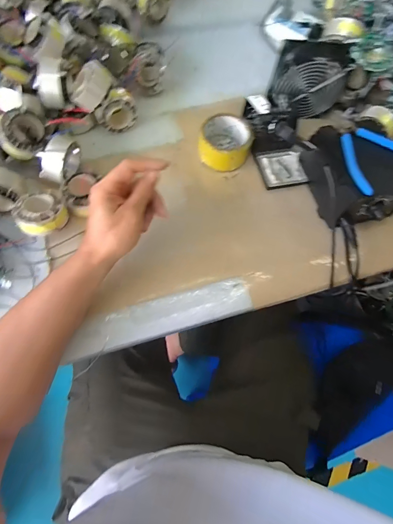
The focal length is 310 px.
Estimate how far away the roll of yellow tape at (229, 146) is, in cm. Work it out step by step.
Edges: (224, 114), (224, 172)
Actual span ≈ 9.9 cm
Span in pixels = 172 − 114 = 58 px
Distance = focal length × actual span / span in pixels = 310 × 9.9 / 58 = 52.9 cm
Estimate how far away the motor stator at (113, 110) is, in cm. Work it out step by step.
Edges: (129, 92), (103, 127)
Actual span ≈ 7.5 cm
Span in pixels = √((129 − 103)² + (127 − 92)²) = 44 px
Distance = focal length × actual span / span in pixels = 310 × 7.5 / 44 = 52.8 cm
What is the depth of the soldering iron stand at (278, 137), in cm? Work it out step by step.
Edges: (262, 94), (283, 188)
Actual span ≈ 16.1 cm
Span in pixels = √((283 − 262)² + (188 − 94)²) = 96 px
Distance = focal length × actual span / span in pixels = 310 × 16.1 / 96 = 52.0 cm
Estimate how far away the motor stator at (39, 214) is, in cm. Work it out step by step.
Edges: (11, 214), (68, 214)
Actual span ≈ 8.3 cm
Span in pixels = 68 − 11 = 57 px
Distance = focal length × actual span / span in pixels = 310 × 8.3 / 57 = 45.1 cm
